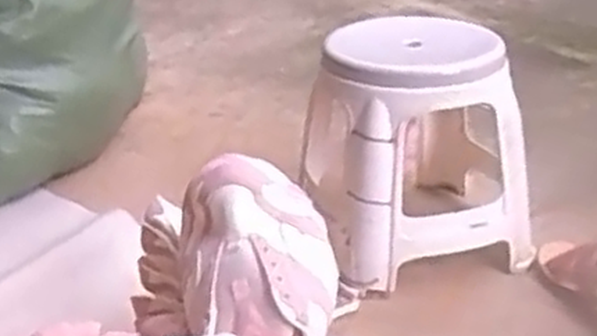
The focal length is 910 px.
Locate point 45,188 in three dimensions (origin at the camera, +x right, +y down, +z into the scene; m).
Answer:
(-0.448, 0.036, 1.594)

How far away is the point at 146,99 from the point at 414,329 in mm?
978

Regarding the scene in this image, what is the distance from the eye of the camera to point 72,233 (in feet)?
4.736

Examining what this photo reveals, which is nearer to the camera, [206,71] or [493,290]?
[493,290]

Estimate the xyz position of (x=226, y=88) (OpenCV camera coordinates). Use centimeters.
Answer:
(-15.5, -17.3, 197.4)

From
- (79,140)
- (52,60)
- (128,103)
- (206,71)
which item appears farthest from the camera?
(206,71)

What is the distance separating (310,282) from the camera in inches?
32.85

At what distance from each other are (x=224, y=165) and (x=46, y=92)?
63.6 centimetres

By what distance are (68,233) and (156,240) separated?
0.487m

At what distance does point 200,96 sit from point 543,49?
0.900 meters

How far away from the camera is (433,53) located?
1242 millimetres

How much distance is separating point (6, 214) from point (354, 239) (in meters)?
0.615

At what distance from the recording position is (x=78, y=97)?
1453mm

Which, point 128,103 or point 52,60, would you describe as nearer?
point 52,60

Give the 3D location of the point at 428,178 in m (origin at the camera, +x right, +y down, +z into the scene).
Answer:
(0.218, 0.018, 1.548)

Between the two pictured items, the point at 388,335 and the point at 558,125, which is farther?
the point at 558,125

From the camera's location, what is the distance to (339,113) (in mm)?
1335

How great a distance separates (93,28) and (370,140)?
1.814 ft

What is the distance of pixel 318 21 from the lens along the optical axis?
2.325 m

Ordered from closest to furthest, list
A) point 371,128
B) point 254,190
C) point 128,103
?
point 254,190 → point 371,128 → point 128,103

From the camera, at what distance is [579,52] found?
216.1cm

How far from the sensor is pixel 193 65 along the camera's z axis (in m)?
2.134

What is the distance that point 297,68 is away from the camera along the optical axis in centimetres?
210.6
